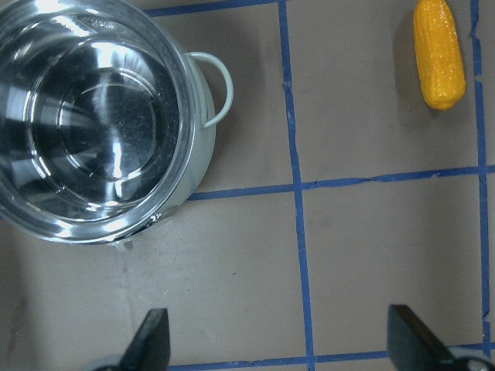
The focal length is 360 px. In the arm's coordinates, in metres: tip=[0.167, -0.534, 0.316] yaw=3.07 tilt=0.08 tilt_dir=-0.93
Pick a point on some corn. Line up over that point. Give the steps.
Corn: at (438, 59)
Going straight down, the gripper lands at: (272, 221)
Offset right in the image ≈ 0.194 m
Offset up in the image ≈ 0.190 m
Image right, in the arm's axes = (cos(yaw), sin(yaw)) = (cos(3.07), sin(3.07)) = (-0.997, 0.072)
Image up, in the arm's axes = (-sin(yaw), cos(yaw)) = (-0.072, -0.997)
Move = offset right · image right + offset up · image up = 0.194 · (-0.997, 0.072) + 0.190 · (-0.072, -0.997) = (-0.207, -0.175) m
New position = tip + move = (0.167, -0.534) + (-0.207, -0.175) = (-0.040, -0.709) m
Distance to move = √((-0.207)² + (-0.175)²) = 0.271 m
Lined up before moving (within 0.02 m)? 0.271 ≥ 0.02, so no
